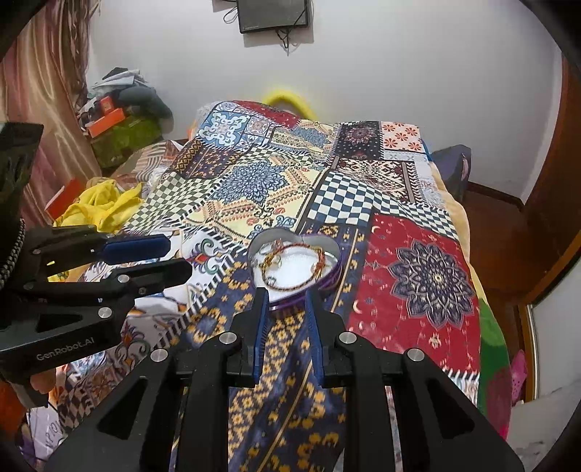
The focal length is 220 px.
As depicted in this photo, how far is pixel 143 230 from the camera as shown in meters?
0.377

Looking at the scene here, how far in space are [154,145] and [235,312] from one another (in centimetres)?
113.4

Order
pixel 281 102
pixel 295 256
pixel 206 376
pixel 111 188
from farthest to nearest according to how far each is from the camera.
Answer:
pixel 281 102
pixel 111 188
pixel 295 256
pixel 206 376

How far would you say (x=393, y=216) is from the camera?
0.986 feet

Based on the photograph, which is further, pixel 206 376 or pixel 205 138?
pixel 205 138

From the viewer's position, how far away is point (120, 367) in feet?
0.478

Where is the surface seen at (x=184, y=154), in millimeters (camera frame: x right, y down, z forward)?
(-261, -225, 521)

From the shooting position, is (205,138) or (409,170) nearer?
(409,170)

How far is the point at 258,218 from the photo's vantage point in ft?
1.046

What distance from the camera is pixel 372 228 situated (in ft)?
0.903

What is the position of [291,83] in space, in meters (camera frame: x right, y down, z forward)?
(0.053, -0.956, 1.131)

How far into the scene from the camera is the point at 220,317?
0.219m

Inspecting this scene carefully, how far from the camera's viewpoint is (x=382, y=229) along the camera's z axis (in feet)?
0.893

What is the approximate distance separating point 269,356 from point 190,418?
15.4 cm

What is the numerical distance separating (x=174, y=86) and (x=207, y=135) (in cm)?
120.9

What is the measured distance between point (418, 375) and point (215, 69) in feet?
5.414

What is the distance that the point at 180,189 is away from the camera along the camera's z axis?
0.491 metres
